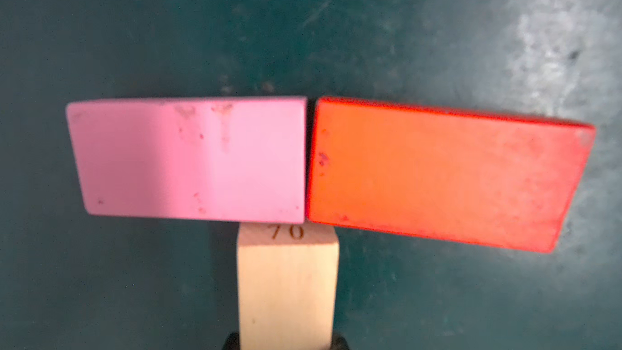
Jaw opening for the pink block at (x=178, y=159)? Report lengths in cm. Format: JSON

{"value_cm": 2.6}

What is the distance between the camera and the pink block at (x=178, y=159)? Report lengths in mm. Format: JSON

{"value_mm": 73}

